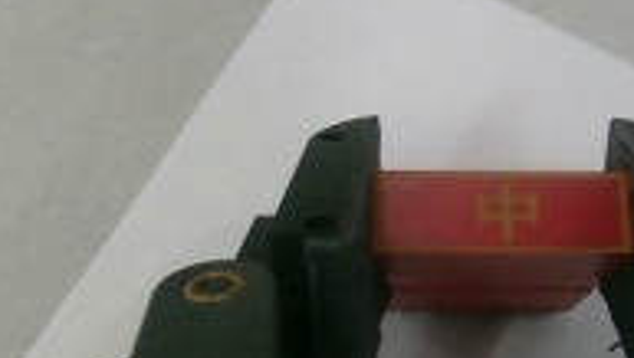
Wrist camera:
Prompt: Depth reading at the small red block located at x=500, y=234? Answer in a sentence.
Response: The camera is separated from the small red block located at x=500, y=234 by 8.0 cm.

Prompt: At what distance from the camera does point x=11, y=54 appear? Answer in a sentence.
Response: Point x=11, y=54 lies at roughly 15.3 cm from the camera.

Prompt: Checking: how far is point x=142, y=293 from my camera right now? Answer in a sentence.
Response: From the lens, point x=142, y=293 is about 13.2 cm away.

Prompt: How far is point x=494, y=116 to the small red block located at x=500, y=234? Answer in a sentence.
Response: The distance from point x=494, y=116 to the small red block located at x=500, y=234 is 6.1 cm.

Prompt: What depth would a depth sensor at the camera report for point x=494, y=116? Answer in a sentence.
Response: Looking through the camera, point x=494, y=116 is about 13.6 cm away.

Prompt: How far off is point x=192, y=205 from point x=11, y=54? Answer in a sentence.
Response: As the crow flies, point x=11, y=54 to point x=192, y=205 is 4.9 cm.

